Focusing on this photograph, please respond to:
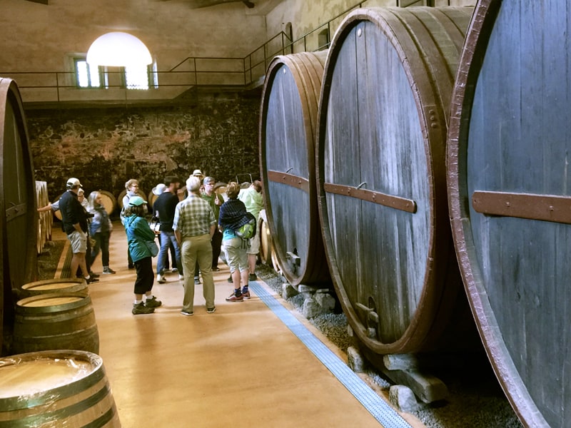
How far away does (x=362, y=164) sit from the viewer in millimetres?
3619

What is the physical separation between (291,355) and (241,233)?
7.00 ft

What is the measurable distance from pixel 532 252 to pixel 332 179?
2.23 meters

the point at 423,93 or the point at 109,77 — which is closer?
the point at 423,93

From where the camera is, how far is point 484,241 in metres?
2.27

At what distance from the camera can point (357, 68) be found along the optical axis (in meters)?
3.52

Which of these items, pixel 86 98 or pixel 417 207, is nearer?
pixel 417 207

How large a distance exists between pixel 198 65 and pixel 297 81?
1563 cm

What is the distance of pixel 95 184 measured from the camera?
57.1 ft

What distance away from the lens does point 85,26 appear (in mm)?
18250

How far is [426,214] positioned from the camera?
9.19 feet

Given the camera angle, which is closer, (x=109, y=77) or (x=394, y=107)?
(x=394, y=107)

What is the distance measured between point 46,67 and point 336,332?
15895 millimetres

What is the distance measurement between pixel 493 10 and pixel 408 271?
4.75ft

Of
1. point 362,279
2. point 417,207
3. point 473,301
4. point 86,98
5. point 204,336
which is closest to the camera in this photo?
point 473,301

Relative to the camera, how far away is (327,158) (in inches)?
166

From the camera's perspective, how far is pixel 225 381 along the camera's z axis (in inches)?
168

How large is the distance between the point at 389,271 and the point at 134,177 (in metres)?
15.5

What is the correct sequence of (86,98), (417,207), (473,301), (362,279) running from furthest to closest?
(86,98) > (362,279) > (417,207) > (473,301)

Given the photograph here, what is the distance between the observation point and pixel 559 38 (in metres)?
1.77

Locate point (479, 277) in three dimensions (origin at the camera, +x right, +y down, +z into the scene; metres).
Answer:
(0.78, 0.25, 2.31)

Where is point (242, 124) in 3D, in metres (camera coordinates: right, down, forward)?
(-1.42, -2.94, 18.88)

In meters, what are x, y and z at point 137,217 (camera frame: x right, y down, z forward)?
(-1.62, 0.04, 6.29)
